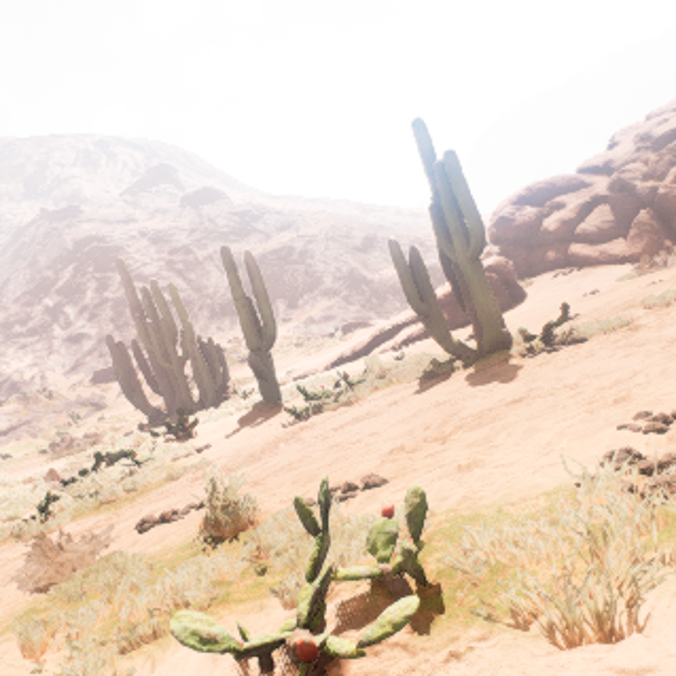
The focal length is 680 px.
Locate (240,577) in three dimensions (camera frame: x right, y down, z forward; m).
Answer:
(-0.57, 1.39, 3.82)

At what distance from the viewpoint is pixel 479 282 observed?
1023 cm

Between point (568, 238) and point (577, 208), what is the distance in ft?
3.66

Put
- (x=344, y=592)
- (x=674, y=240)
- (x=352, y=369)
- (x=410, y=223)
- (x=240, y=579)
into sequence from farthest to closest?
(x=410, y=223)
(x=674, y=240)
(x=352, y=369)
(x=240, y=579)
(x=344, y=592)

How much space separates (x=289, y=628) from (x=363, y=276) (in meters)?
50.1

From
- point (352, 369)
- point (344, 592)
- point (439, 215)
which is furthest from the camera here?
point (352, 369)

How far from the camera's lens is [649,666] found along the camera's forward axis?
1.89 m

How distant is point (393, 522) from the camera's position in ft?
10.1

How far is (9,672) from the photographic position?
3.49m

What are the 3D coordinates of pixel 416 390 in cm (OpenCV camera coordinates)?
(108, 77, 953)

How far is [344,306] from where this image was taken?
49.7 meters

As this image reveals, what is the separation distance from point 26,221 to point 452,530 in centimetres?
7937

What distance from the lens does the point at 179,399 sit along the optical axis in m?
21.9

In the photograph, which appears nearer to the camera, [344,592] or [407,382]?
[344,592]

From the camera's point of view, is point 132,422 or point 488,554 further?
point 132,422

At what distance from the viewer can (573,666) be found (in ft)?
6.63

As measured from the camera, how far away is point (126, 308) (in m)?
54.3

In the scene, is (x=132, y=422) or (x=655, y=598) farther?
(x=132, y=422)

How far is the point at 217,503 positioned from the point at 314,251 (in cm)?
5172

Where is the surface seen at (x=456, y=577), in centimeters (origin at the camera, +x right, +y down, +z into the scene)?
(51, 104, 290)

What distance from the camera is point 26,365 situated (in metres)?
50.8

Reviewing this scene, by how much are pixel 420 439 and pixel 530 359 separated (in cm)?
339

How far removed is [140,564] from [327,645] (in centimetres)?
288
